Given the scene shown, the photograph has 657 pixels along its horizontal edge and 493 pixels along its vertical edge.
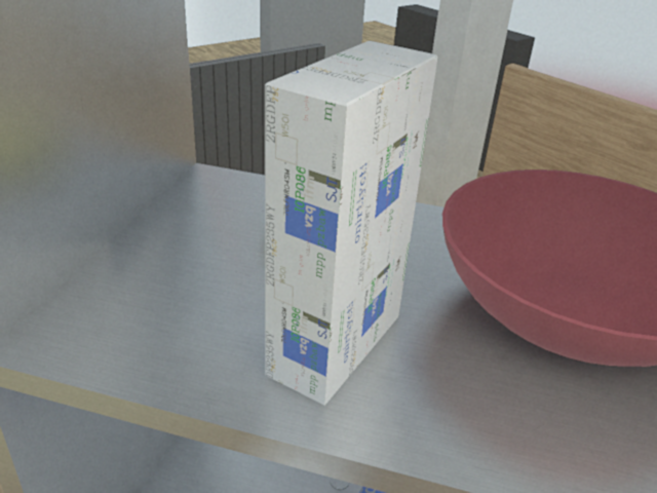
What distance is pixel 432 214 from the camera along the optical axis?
502 mm

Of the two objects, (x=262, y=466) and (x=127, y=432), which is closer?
(x=127, y=432)

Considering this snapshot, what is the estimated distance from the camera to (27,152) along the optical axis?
1.123ft

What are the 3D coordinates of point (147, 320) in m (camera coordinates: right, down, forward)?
(-0.111, 0.045, 0.372)

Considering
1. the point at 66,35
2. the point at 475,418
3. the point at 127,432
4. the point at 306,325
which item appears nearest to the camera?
the point at 306,325

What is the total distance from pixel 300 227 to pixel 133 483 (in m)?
0.401

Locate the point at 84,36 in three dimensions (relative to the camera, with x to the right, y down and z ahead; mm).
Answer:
(-149, -128, 371)

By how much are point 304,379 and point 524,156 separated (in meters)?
1.531

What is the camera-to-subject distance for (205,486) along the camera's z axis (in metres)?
0.586

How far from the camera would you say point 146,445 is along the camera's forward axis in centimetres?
57.0

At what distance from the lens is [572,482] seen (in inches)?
11.47

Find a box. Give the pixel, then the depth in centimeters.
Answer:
(340, 207), 25.7 centimeters

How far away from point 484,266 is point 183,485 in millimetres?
367

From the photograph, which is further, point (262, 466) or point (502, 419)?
point (262, 466)

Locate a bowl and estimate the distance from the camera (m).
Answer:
(562, 260), 0.443 m

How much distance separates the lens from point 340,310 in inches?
11.67

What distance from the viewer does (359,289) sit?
0.310 m

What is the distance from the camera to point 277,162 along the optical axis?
0.264 meters

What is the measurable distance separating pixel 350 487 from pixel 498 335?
0.959 feet
